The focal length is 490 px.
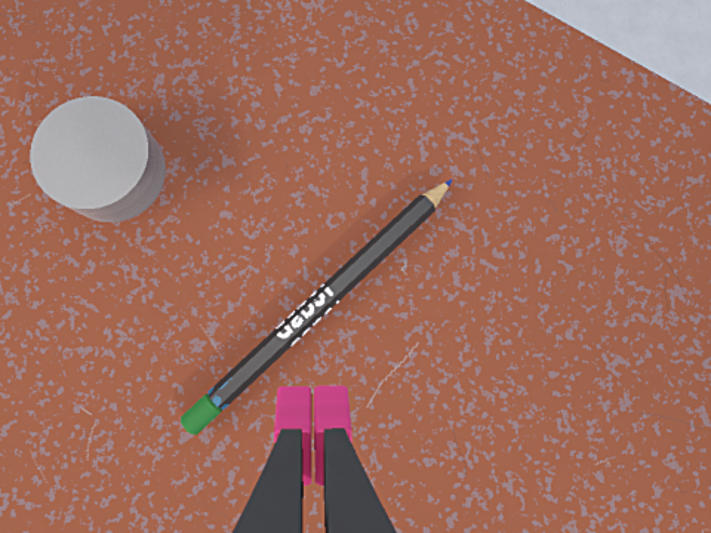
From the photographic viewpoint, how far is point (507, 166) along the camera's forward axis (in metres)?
0.209

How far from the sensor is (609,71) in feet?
0.719

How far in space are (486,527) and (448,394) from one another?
0.051 metres

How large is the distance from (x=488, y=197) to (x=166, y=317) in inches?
5.49

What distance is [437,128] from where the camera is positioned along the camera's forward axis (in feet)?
0.685

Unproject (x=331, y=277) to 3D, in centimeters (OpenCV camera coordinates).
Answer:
(-1.0, 0.4, 19.1)

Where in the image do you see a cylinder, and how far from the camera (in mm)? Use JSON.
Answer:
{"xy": [98, 160], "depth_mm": 172}

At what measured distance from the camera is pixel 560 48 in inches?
8.61

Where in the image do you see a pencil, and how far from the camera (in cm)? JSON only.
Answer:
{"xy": [311, 311], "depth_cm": 18.5}

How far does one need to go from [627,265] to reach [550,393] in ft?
0.201

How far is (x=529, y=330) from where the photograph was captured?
0.201 meters

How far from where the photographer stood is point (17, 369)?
18.0 centimetres

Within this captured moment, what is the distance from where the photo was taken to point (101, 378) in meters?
0.183

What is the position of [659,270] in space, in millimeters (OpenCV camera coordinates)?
(123, 2, 209)

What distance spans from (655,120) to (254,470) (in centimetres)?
21.9

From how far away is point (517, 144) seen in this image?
211 mm
